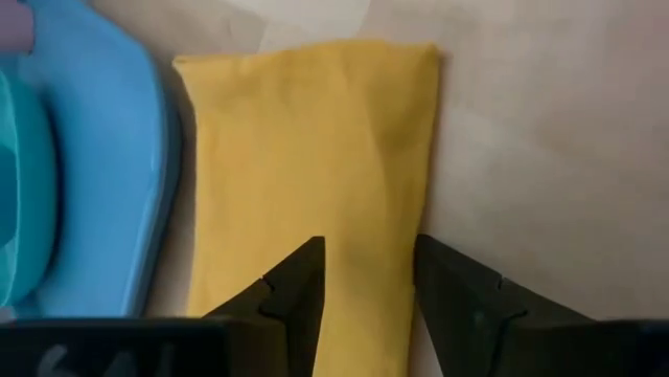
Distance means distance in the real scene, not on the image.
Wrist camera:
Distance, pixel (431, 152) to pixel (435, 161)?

They're about 3 mm apart.

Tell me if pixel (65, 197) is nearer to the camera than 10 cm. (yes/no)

No.

